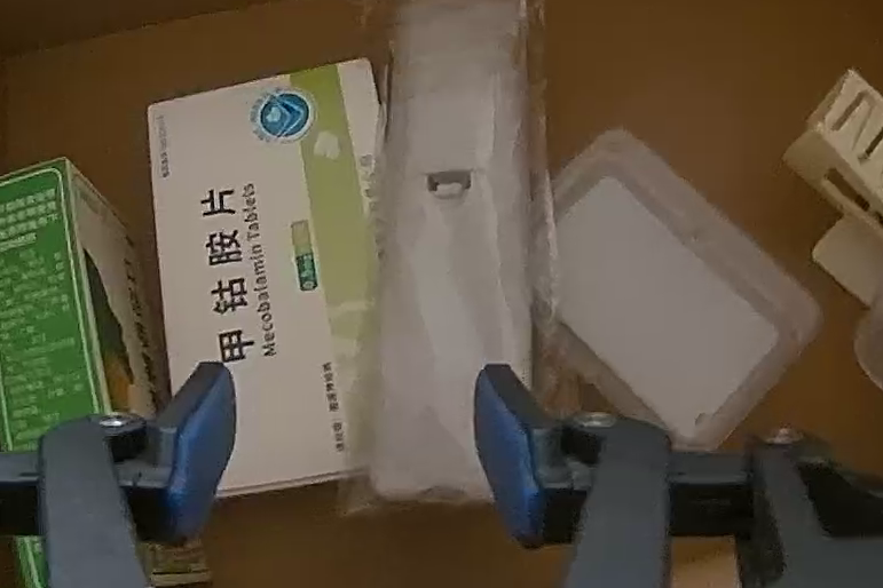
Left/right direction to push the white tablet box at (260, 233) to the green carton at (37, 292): left.
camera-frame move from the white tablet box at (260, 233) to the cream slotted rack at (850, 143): 6.4 inches to the right, 1.0 inches up and 1.2 inches back
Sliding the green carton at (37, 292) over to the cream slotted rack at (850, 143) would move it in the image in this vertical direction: up.
